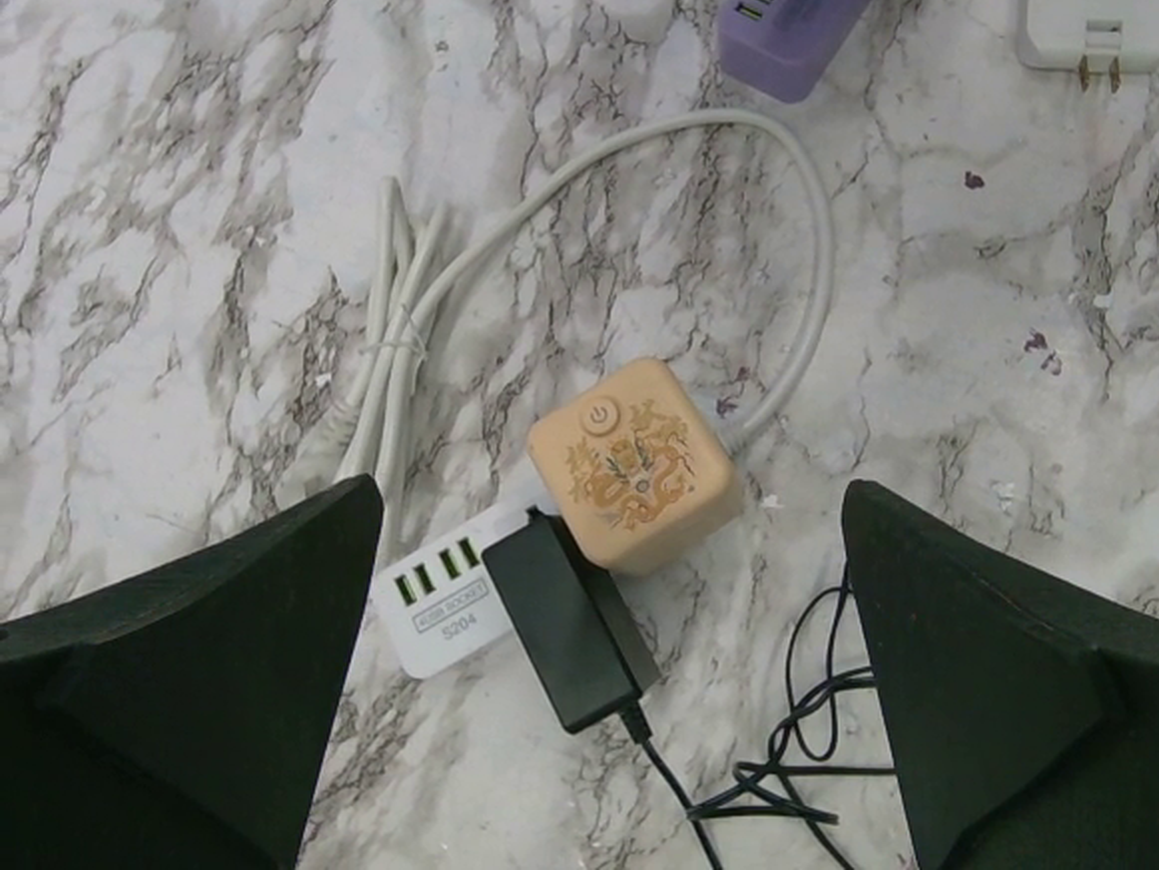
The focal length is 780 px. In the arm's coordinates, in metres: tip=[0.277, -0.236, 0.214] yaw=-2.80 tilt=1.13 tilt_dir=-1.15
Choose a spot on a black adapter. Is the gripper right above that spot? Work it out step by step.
Black adapter: pixel (569, 615)
Spot straight below the gripper: (686, 544)
Gap right in the image ≈ -0.040 m
Gap up in the image ≈ -0.024 m
Image right, in the arm's axes = (cos(yaw), sin(yaw)) = (cos(-2.80), sin(-2.80)) = (-0.942, -0.335)
Image up, in the arm's axes = (-sin(yaw), cos(yaw)) = (0.335, -0.942)
Move = gap right × image right + gap up × image up = -0.040 × (-0.942, -0.335) + (-0.024) × (0.335, -0.942) = (0.030, 0.036) m
Goal = tip + move = (0.277, -0.236) + (0.030, 0.036) = (0.307, -0.200) m
Distance to move = √(0.030² + 0.036²) = 0.047 m
Lined up (within 0.02 m)? 0.047 ≥ 0.02, so no
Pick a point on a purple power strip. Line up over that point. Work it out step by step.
Purple power strip: pixel (790, 12)
Spot straight below the gripper: (686, 544)
Gap right in the image ≈ 0.047 m
Gap up in the image ≈ 0.237 m
Image right, in the arm's axes = (cos(yaw), sin(yaw)) = (cos(-2.80), sin(-2.80)) = (-0.942, -0.335)
Image up, in the arm's axes = (-sin(yaw), cos(yaw)) = (0.335, -0.942)
Move = gap right × image right + gap up × image up = 0.047 × (-0.942, -0.335) + 0.237 × (0.335, -0.942) = (0.035, -0.239) m
Goal = tip + move = (0.277, -0.236) + (0.035, -0.239) = (0.312, -0.475) m
Distance to move = √(0.035² + (-0.239)²) = 0.242 m
Already lined up (within 0.02 m)? 0.242 ≥ 0.02, so no
